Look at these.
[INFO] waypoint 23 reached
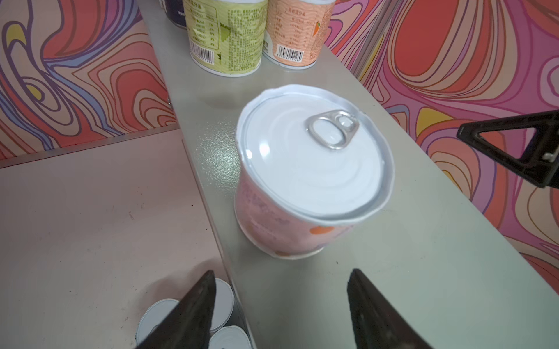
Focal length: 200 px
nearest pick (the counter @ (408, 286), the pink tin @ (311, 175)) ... The pink tin
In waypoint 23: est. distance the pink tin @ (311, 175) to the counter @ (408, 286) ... 0.111 metres
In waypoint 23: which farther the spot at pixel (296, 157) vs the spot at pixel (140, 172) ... The spot at pixel (140, 172)
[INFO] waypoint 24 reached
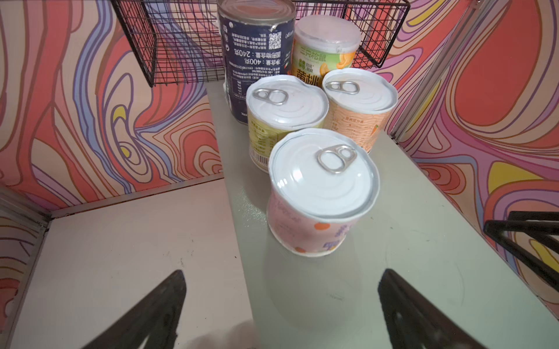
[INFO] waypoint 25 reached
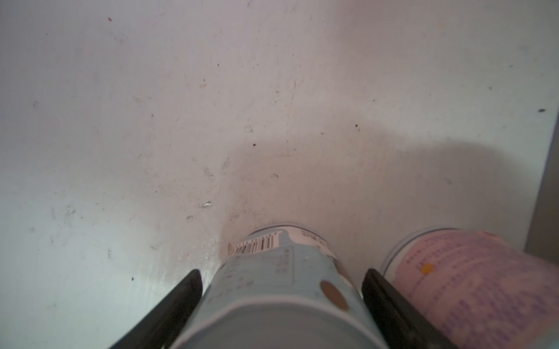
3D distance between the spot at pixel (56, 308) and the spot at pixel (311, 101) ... 0.187 metres
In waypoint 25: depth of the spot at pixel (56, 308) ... 0.116 metres
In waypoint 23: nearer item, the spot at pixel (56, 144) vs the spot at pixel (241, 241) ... The spot at pixel (241, 241)
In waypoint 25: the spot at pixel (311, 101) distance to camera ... 0.108 metres
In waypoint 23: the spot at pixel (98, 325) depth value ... 0.340 metres
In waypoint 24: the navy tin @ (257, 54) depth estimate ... 0.183 metres
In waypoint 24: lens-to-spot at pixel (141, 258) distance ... 0.472 metres
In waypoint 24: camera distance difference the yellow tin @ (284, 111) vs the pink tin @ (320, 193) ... 0.048 metres
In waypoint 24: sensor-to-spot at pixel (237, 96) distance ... 0.222 metres
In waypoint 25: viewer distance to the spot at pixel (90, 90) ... 0.110 metres
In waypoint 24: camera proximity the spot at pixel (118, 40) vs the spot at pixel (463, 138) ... The spot at pixel (118, 40)
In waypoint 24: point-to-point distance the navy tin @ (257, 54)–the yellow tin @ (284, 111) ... 0.060 metres
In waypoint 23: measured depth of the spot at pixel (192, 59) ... 0.198 metres
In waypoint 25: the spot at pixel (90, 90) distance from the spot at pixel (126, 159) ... 0.042 metres
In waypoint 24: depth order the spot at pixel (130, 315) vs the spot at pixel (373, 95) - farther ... The spot at pixel (373, 95)
